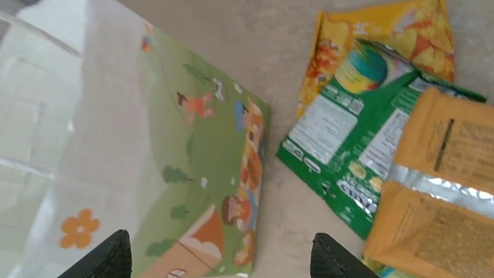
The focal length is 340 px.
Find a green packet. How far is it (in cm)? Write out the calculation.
Location: (340, 146)
Endpoints: (315, 192), (420, 70)
Size in the image = √((420 - 315)² + (192 - 70)²) = 161 px
Physical size ≈ 15.7 cm
Distance from the camera = focal length · physical size / size in the image = 340 · 15.7 / 161 = 33.2 cm
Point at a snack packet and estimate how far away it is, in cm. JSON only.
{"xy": [414, 26], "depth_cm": 34.6}
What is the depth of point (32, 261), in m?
0.197
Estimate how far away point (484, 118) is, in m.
0.265
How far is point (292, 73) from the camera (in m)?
0.435
